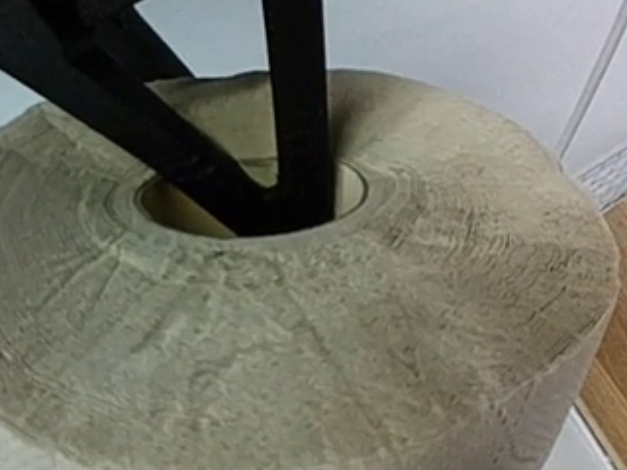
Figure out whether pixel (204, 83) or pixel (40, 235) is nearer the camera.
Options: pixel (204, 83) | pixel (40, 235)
pixel (40, 235)

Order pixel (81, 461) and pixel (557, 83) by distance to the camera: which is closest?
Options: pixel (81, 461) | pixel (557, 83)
pixel (81, 461)

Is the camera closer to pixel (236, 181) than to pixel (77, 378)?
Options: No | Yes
No

